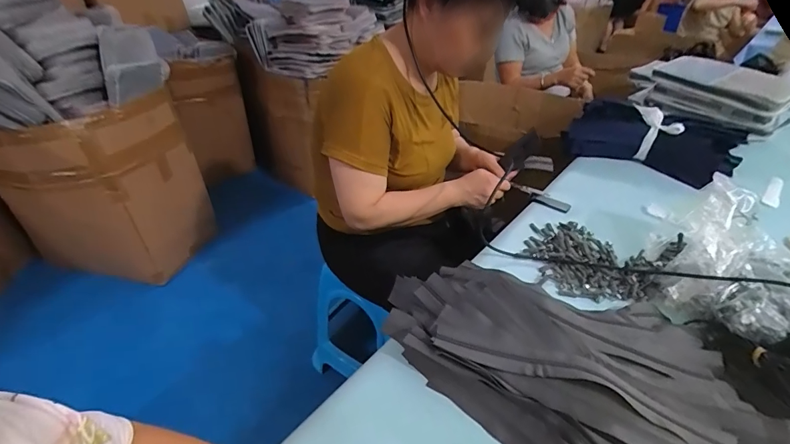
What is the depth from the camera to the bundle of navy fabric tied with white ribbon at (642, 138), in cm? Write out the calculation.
Edges: (573, 120), (737, 164)
Real size across the line of sight ≈ 41.5 cm
Apparent size = √((737 − 573)² + (164 − 120)²) = 170 px
Focal length ≈ 390 px
Depth = focal length × real size / apparent size = 390 × 41.5 / 170 = 95.2 cm
